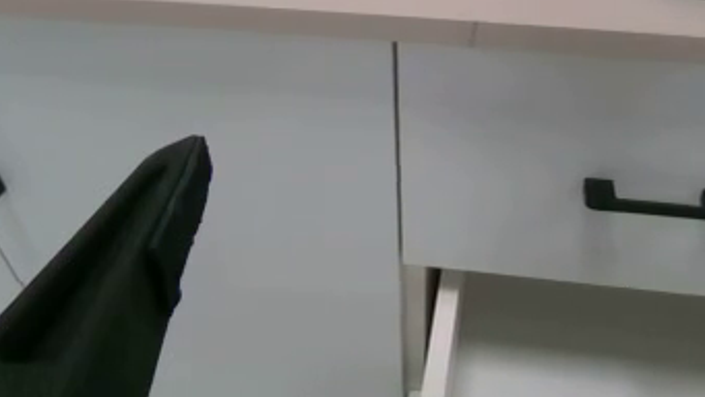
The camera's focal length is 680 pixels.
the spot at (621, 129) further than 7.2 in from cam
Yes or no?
Yes

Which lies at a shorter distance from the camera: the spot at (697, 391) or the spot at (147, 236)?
The spot at (147, 236), by the look of it.

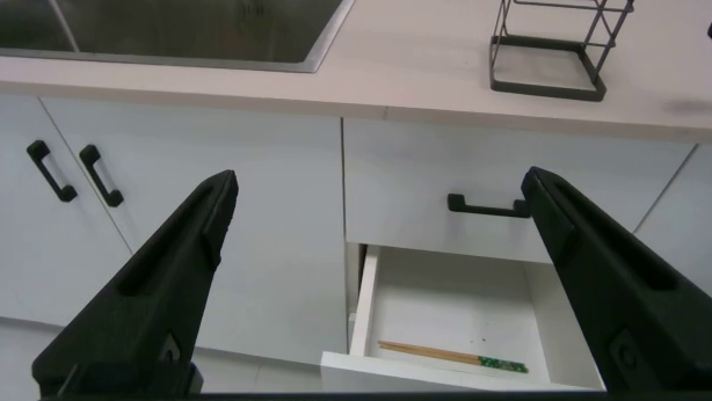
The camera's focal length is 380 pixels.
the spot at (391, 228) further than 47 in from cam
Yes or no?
No

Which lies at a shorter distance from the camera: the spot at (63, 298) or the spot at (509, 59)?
The spot at (509, 59), by the look of it.

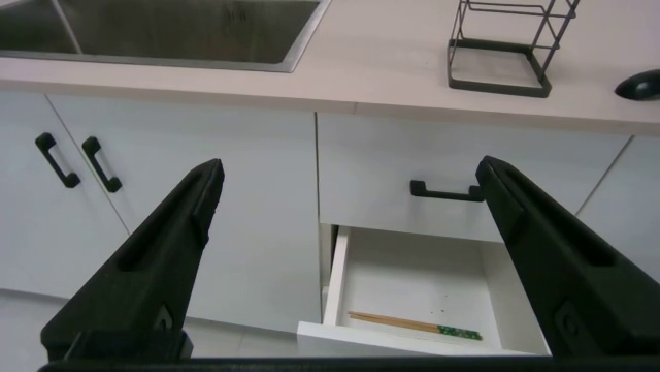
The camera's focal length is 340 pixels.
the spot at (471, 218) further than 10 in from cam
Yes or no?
Yes

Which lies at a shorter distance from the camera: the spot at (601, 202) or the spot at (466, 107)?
The spot at (466, 107), by the look of it.

